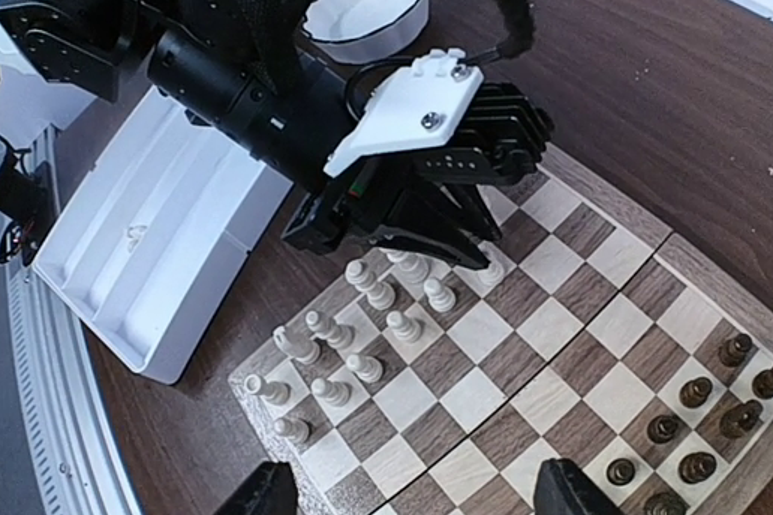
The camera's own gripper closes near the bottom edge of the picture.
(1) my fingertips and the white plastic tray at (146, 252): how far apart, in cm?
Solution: Around 43.3 cm, I'd say.
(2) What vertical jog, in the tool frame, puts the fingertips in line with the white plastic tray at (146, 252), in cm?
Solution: Shift 12.1 cm down.
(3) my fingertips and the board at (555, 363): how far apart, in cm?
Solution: Around 20.2 cm, I'd say.
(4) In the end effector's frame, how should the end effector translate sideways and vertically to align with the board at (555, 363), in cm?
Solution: Move 8.2 cm right and 9.9 cm down.
